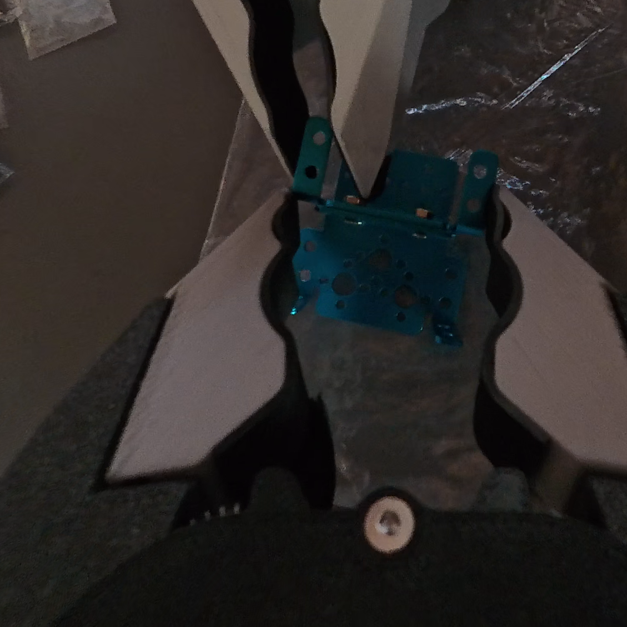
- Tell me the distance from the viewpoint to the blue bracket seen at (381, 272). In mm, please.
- It's roughly 148 mm from the lens.
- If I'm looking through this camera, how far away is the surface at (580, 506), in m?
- Roughly 0.063 m from the viewpoint.
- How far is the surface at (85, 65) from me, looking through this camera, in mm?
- It's roughly 194 mm from the lens.
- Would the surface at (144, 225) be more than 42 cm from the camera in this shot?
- Nope
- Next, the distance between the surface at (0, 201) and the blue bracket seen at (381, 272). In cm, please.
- About 15.3 cm.
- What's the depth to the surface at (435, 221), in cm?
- Roughly 12.4 cm from the viewpoint.
